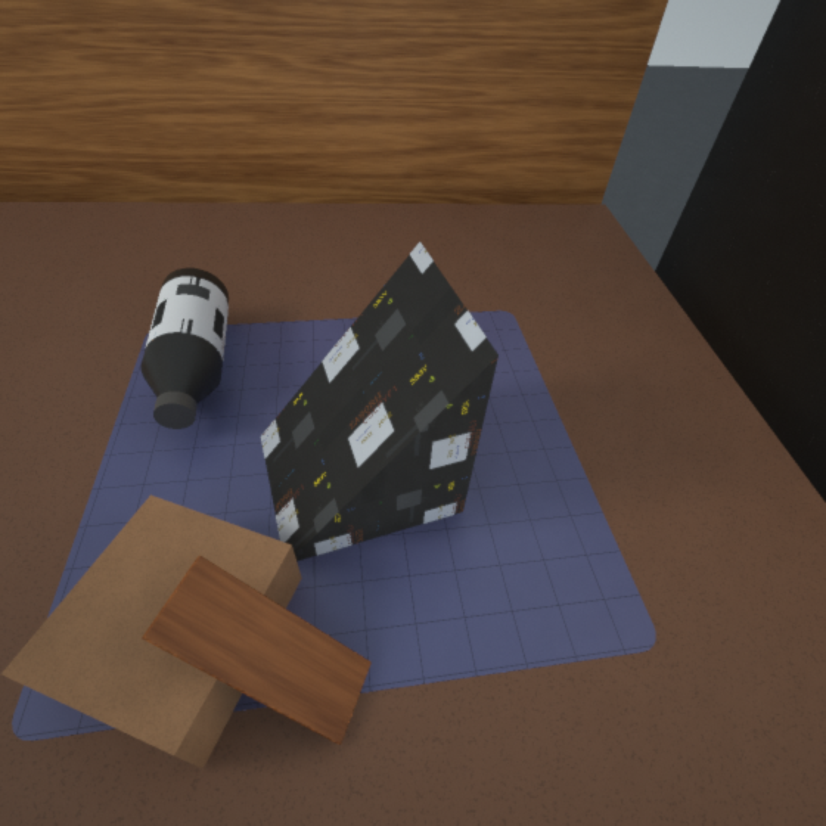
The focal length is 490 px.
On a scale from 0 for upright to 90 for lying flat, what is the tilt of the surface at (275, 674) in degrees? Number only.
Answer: 52
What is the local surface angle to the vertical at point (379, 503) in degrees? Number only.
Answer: 0
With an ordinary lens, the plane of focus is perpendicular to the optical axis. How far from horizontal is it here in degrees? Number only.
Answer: 42
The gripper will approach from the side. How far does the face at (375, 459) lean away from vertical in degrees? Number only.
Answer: 40
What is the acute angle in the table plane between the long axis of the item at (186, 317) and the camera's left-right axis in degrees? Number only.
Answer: 79
